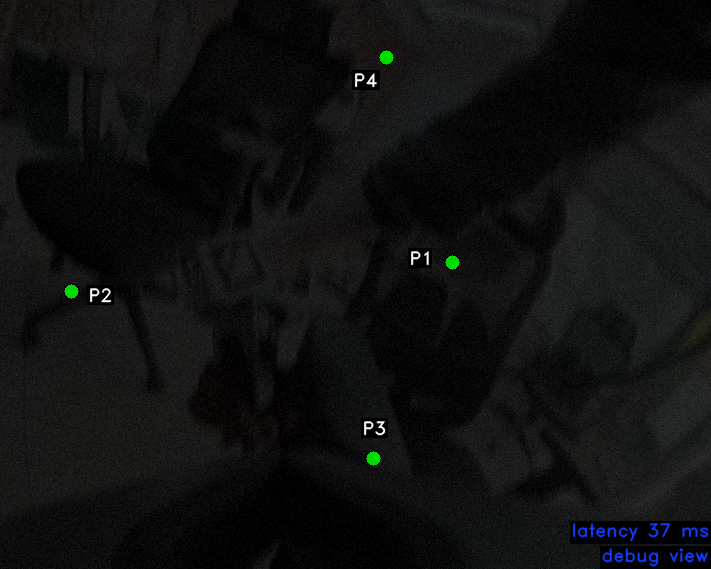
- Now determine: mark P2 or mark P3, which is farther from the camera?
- Mark P2
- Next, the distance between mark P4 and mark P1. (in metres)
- 3.603 m
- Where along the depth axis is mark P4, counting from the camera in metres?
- 3.121 m
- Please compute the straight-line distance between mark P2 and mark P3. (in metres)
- 1.100 m
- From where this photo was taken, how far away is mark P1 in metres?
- 0.667 m
